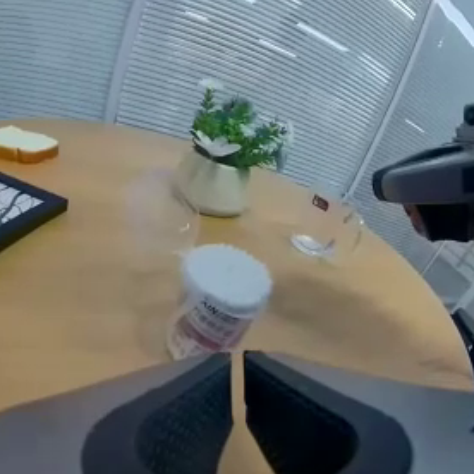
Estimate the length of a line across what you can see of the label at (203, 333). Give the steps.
True span ≈ 3.7 cm
Edges: (175, 320), (231, 347)
Span in pixels = √((231 - 175)² + (347 - 320)²) = 62 px
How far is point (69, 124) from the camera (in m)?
0.599
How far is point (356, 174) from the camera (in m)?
1.149
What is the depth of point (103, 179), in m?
0.374
